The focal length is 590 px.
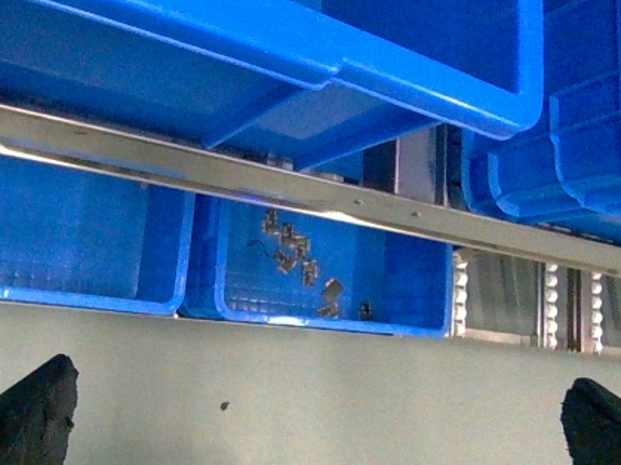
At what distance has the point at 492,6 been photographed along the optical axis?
28.4 cm

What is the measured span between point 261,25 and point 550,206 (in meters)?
0.335

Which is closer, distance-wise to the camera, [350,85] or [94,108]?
[350,85]

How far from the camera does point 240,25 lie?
178 mm

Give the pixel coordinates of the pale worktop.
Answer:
(383,424)

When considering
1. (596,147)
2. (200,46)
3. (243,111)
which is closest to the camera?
(200,46)

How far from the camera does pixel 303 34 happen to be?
0.192m

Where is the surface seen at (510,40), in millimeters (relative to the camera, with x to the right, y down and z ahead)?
(88, -85, 271)

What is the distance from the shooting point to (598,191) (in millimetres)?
412

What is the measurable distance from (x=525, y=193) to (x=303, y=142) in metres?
0.192

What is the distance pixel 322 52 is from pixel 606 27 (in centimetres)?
28.8

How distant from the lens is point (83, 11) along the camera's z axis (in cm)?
16.0

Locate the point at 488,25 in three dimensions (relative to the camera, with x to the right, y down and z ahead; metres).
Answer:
(0.083, -0.097, 0.287)

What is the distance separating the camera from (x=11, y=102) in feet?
0.964

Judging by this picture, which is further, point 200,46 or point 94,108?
point 94,108

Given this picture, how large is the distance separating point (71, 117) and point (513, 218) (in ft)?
1.192

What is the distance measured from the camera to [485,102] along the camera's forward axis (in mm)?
243

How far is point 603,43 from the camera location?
1.318 ft
